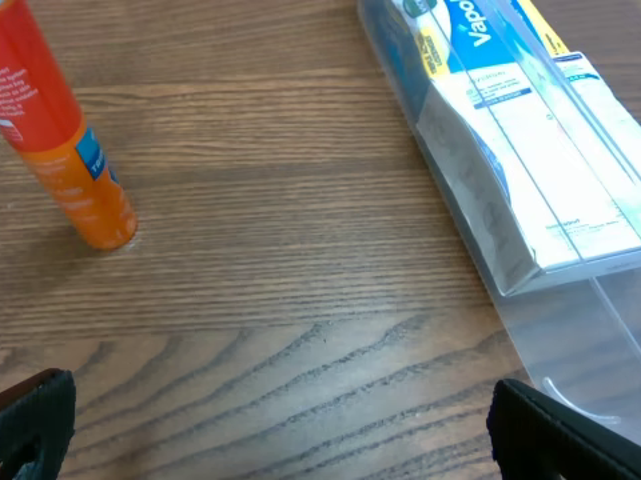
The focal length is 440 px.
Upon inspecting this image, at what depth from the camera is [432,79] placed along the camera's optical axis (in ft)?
0.720

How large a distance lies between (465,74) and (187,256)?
16.3cm

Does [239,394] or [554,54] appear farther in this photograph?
[554,54]

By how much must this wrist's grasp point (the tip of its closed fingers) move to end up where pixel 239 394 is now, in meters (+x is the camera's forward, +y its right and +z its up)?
(0.084, -0.024, -0.031)

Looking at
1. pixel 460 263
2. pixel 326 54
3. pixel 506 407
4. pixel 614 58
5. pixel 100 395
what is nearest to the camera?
pixel 506 407

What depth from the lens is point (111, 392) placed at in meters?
0.173

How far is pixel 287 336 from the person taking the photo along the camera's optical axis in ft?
0.631

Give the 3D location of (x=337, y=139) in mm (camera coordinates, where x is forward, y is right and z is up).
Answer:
(250, 9, 58)

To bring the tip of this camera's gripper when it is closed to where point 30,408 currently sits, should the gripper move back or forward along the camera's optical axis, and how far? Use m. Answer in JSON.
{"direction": "back", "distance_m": 0.020}

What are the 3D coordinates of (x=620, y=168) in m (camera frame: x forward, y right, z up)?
(0.194, 0.126, 0.030)

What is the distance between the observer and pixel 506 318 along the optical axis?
0.207m

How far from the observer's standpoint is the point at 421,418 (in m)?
0.182

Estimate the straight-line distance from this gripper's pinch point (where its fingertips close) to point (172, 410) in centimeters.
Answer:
10.0

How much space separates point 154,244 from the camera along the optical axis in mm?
208

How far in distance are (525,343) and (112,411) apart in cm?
18.1

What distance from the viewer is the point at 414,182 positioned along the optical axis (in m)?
0.240

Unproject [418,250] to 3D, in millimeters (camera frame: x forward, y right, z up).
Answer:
(220, 48, -5)

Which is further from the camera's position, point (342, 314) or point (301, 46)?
point (301, 46)

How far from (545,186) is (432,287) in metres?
0.065

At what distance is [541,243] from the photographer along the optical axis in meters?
0.178

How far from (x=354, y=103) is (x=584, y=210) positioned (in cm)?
13.6

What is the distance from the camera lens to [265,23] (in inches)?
11.61

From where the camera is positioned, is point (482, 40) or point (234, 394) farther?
point (482, 40)

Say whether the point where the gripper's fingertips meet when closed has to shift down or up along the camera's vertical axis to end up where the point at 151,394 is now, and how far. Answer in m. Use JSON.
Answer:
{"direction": "down", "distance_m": 0.031}

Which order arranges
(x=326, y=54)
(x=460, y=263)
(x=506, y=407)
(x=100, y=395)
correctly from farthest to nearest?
(x=326, y=54)
(x=460, y=263)
(x=100, y=395)
(x=506, y=407)

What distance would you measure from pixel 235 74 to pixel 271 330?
6.55 inches

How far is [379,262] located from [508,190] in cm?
6.4
